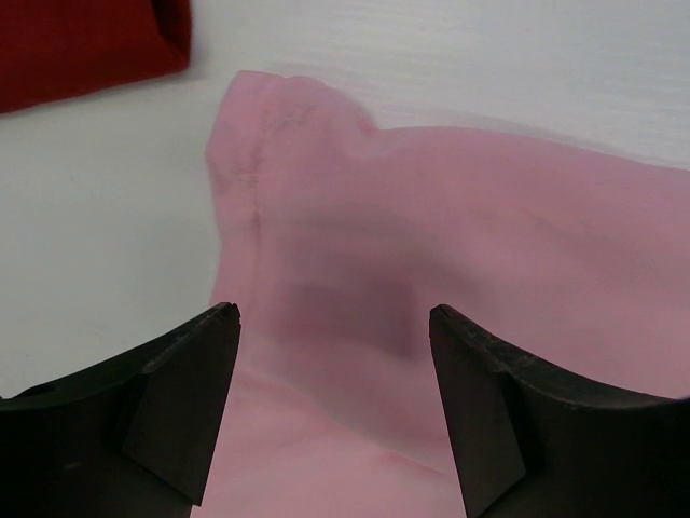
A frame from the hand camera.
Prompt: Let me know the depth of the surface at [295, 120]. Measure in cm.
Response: roughly 16.4 cm

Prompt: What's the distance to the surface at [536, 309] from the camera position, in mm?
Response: roughly 164 mm

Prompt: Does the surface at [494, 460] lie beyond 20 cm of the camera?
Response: no

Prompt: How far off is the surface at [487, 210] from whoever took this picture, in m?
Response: roughly 0.160 m

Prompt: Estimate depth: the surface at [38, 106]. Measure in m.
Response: roughly 0.198 m

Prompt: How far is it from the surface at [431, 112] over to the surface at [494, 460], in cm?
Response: roughly 12.4 cm

